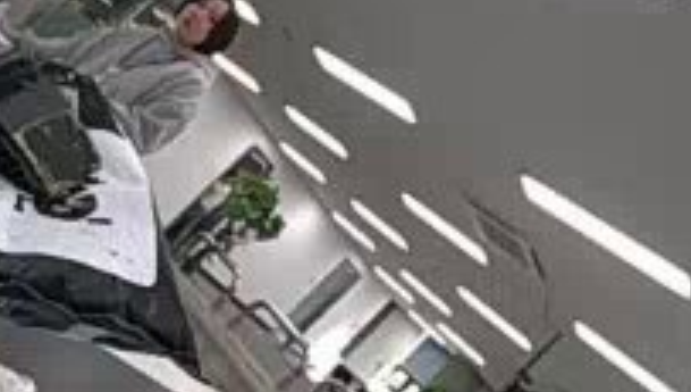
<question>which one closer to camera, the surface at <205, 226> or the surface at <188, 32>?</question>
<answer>surface at <188, 32></answer>
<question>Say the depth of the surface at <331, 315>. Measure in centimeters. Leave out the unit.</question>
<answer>712</answer>
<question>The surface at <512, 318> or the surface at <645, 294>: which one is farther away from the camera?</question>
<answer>surface at <512, 318></answer>
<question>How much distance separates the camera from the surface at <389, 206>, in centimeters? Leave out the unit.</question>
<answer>751</answer>
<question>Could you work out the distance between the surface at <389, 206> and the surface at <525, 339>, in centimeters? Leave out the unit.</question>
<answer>192</answer>
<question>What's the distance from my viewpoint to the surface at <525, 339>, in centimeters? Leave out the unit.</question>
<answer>761</answer>
